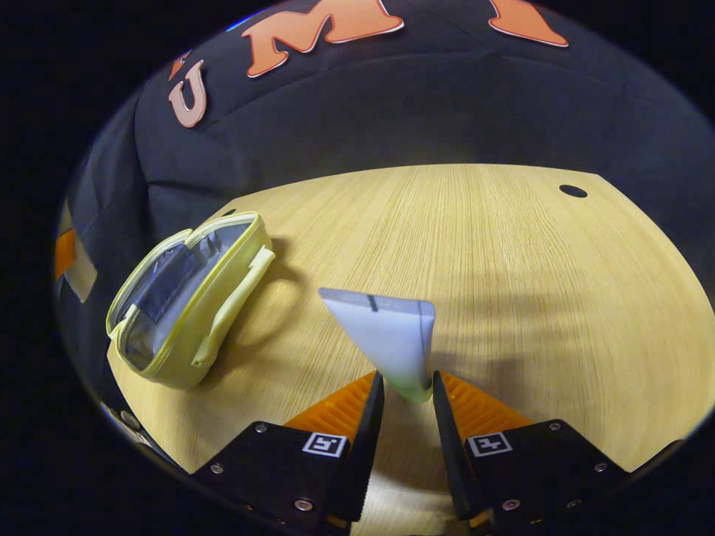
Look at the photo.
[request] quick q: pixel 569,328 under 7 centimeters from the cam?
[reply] nope
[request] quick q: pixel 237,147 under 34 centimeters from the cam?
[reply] nope
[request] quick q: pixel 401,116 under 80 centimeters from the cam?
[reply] yep
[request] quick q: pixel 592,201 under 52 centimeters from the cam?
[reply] yep
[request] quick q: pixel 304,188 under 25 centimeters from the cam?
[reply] nope
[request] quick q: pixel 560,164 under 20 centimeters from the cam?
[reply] nope
